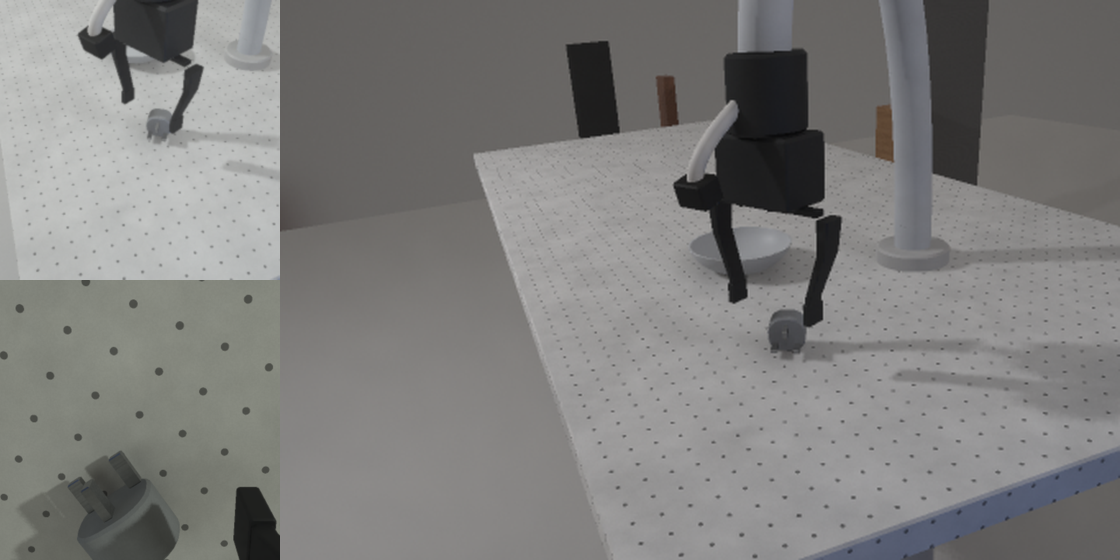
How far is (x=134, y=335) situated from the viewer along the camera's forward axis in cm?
16.1

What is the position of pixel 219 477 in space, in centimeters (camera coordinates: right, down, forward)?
(3.7, 2.6, 17.5)

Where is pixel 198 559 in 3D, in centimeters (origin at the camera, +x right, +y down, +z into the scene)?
(2.8, 6.8, 18.7)

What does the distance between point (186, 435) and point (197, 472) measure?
0.060 ft

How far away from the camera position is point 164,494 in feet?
0.587

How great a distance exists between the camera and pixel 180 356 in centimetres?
16.2

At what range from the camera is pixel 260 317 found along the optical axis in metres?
0.156

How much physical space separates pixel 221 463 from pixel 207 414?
0.94 inches

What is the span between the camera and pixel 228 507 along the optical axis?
7.04 inches

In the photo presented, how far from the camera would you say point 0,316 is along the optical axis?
0.163m

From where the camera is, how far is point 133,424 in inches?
6.74

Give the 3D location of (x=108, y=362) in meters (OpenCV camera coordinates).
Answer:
(-0.013, -0.024, 0.165)

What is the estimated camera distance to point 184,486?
0.177 metres

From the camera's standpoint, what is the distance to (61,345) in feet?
0.539

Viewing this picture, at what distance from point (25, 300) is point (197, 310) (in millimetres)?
70
